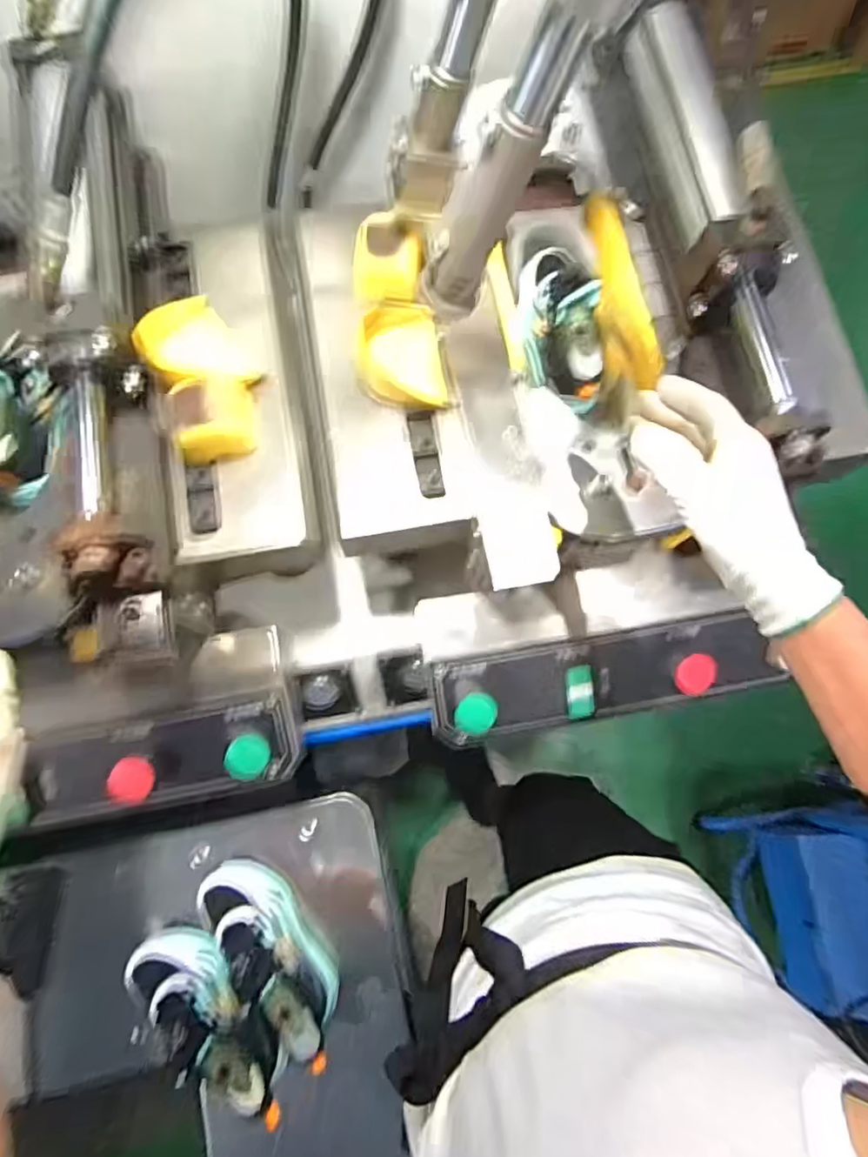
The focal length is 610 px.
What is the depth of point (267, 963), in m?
0.603
